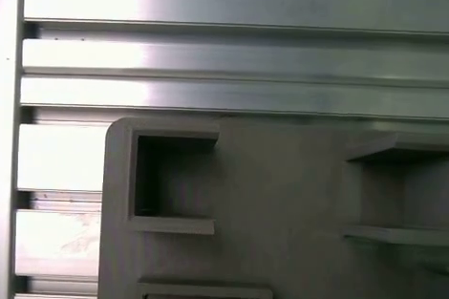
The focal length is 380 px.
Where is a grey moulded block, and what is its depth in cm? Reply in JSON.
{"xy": [418, 183], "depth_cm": 15.7}
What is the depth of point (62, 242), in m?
0.178
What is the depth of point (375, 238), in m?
0.141
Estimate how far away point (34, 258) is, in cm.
17.8
